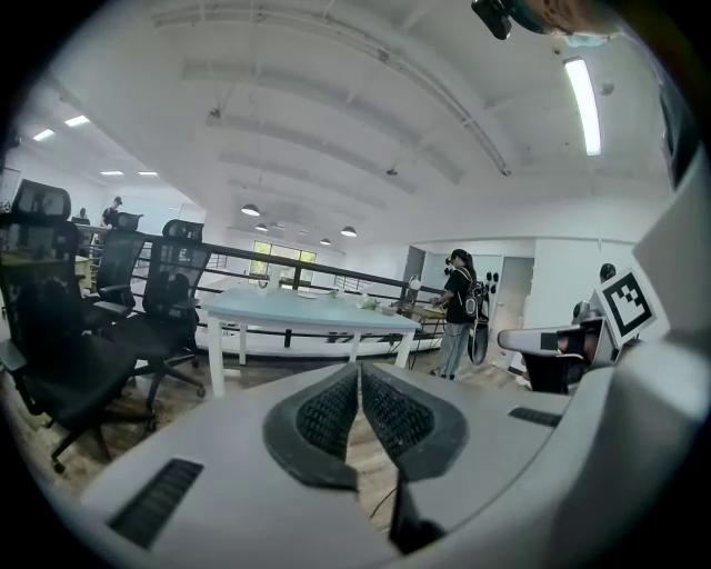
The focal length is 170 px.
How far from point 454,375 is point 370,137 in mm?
4223

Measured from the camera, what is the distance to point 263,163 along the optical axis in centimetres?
375.4

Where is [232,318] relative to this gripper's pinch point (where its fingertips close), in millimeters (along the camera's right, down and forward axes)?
(-537, 99, 505)

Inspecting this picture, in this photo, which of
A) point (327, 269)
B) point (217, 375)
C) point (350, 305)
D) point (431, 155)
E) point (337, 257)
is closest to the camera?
point (217, 375)

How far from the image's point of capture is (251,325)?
0.656m

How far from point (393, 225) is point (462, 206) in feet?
7.531

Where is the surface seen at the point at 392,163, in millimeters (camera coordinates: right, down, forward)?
(852, -2816, 3438)

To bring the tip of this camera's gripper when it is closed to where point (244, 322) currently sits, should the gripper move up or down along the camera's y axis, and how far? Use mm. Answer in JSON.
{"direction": "down", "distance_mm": 120}

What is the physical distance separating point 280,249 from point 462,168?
6850 millimetres

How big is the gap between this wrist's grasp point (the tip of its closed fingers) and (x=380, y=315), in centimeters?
106.1

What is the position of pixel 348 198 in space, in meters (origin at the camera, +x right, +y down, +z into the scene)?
(-0.275, -2.793, 5.189)

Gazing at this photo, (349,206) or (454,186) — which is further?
(349,206)

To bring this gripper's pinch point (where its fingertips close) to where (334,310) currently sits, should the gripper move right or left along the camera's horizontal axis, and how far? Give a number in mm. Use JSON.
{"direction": "left", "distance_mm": 140}

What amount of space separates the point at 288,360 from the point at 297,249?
20.290ft

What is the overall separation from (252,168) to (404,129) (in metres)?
4.091

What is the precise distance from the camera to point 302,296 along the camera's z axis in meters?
1.197

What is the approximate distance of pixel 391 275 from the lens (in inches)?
211.37

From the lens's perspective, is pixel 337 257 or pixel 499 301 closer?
pixel 499 301

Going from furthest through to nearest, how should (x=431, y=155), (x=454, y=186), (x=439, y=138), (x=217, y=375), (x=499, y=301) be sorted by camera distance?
1. (x=499, y=301)
2. (x=454, y=186)
3. (x=431, y=155)
4. (x=439, y=138)
5. (x=217, y=375)

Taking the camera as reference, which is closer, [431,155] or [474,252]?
[431,155]

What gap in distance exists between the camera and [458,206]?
327.4 centimetres

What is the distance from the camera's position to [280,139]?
2.904 meters

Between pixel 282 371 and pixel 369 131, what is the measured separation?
3998 mm

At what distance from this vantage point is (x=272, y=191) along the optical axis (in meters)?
4.834

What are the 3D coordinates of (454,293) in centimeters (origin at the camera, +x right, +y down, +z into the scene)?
(101.8, 11.5, 159.2)

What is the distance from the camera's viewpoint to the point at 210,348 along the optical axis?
595mm

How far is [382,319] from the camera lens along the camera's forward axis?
1.024m
